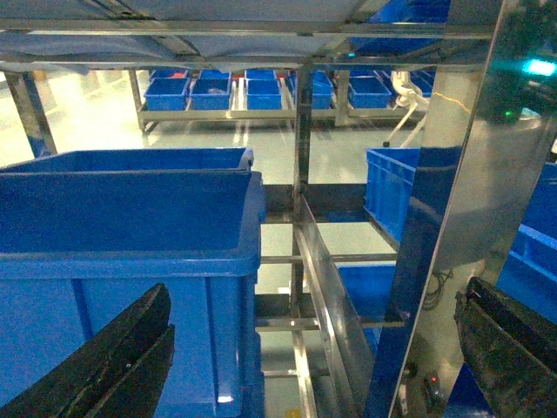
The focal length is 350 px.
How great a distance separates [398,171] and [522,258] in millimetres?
427

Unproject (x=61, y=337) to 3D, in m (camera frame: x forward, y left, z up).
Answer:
(0.283, 0.182, -0.097)

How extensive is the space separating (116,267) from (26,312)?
0.298ft

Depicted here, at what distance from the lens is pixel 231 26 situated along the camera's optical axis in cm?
33.4

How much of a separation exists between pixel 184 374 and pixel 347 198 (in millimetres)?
729

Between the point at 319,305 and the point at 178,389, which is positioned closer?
the point at 178,389

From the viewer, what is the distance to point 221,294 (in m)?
0.279

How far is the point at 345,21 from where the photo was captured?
1.081ft

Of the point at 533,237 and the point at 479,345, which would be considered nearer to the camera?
the point at 479,345

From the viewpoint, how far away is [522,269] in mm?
326

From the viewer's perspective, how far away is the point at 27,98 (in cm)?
84.1

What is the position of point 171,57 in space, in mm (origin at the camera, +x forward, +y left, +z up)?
(528, 173, 244)

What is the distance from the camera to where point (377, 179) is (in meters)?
0.861

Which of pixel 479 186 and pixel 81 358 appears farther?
pixel 479 186

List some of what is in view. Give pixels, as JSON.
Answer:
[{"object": "blue crate", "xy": [130, 226]}]

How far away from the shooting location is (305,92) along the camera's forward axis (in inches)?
33.08

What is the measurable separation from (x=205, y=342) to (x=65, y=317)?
0.111 m

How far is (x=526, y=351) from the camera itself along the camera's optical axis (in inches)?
3.06
